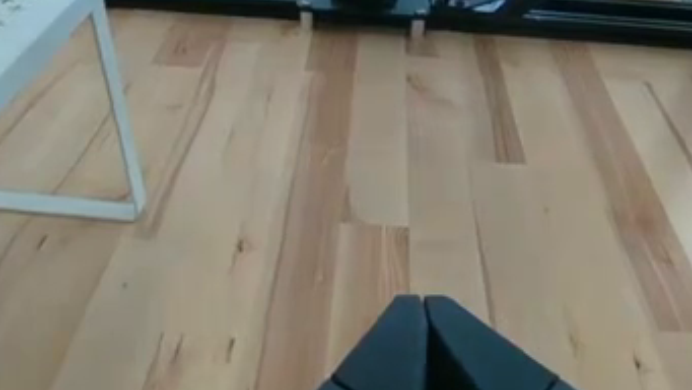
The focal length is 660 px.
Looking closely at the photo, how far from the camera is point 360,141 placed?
0.512 metres

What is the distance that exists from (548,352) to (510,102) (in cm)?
27.1

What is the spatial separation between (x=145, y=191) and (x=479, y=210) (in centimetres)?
23.0

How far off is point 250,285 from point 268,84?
9.37 inches

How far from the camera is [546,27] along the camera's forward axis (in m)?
0.669

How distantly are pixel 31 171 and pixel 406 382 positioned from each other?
45.4 cm

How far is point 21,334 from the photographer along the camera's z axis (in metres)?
0.354

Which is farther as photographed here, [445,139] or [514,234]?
[445,139]

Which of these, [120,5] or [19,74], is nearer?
[19,74]

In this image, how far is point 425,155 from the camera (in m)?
0.501

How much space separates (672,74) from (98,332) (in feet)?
1.836

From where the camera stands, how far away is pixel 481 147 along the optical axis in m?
0.512

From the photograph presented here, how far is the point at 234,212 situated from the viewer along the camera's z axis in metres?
0.440

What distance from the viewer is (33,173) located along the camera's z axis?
1.518ft

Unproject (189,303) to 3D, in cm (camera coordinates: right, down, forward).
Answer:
(-8.9, 6.2, 37.5)

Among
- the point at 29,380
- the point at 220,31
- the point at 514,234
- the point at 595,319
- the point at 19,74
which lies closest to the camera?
the point at 19,74

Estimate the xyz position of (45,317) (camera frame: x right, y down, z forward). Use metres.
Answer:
(-0.165, 0.068, 0.363)

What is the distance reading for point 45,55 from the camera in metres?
0.287

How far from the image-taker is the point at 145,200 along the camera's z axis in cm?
44.5

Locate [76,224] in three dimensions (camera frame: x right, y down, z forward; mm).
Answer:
(-173, 19, 425)

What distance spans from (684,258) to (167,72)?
43.7 centimetres

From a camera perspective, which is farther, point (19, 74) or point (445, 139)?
point (445, 139)

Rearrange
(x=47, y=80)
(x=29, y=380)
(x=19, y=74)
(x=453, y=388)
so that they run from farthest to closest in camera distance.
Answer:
1. (x=47, y=80)
2. (x=29, y=380)
3. (x=19, y=74)
4. (x=453, y=388)
